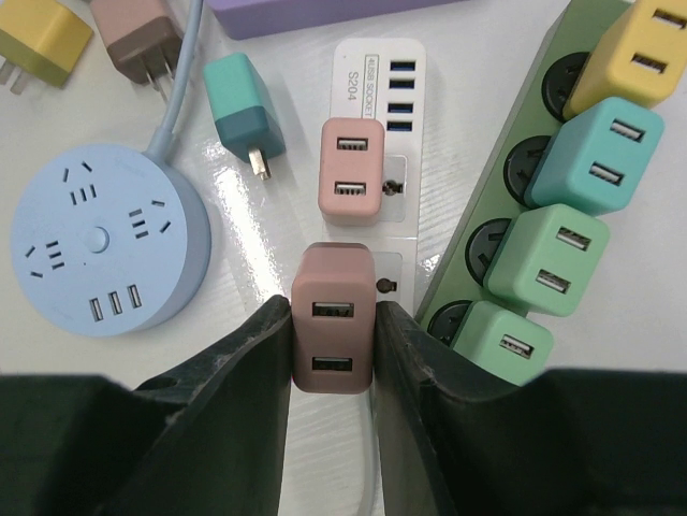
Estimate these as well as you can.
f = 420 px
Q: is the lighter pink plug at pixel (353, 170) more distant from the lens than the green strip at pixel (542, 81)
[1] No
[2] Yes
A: 1
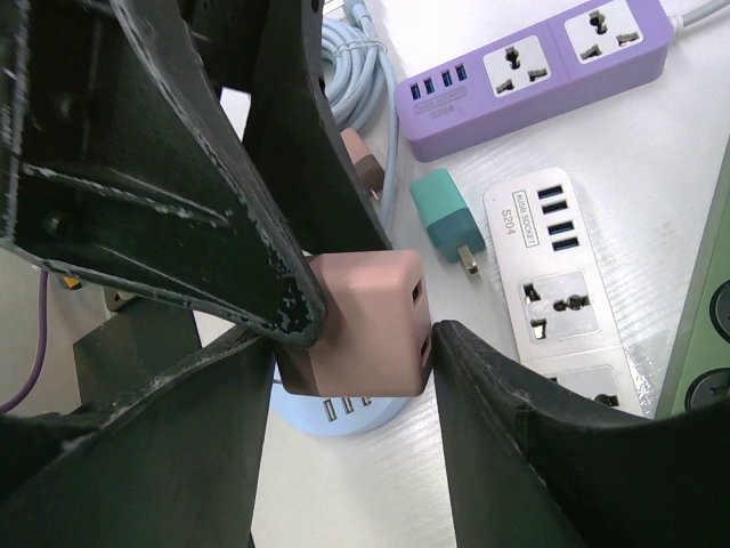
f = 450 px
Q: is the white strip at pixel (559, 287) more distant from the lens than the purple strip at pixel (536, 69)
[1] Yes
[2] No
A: 2
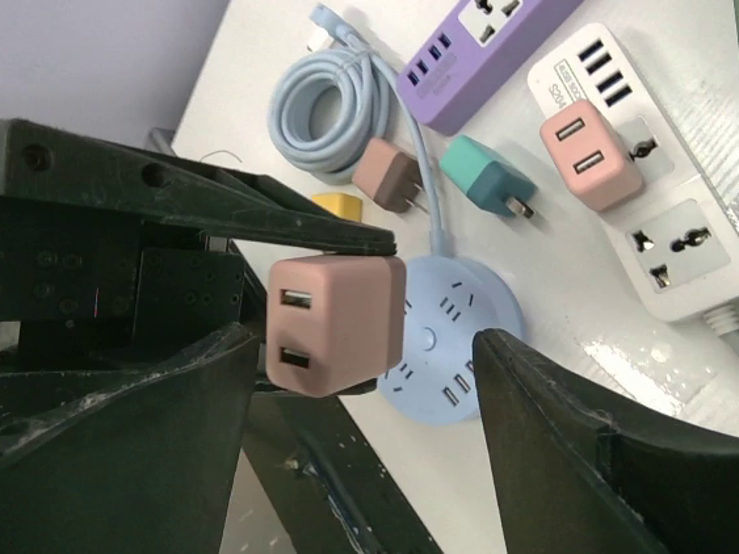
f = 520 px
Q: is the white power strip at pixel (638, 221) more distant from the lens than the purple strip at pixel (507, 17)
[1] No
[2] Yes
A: 1
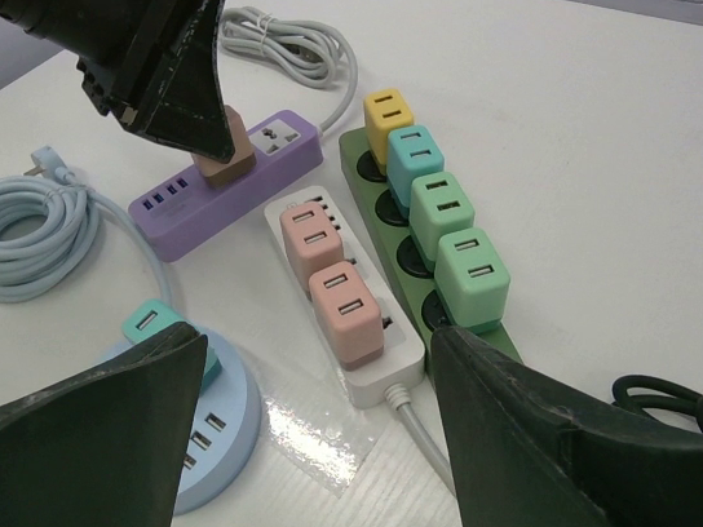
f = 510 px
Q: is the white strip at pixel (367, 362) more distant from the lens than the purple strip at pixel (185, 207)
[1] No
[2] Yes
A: 1
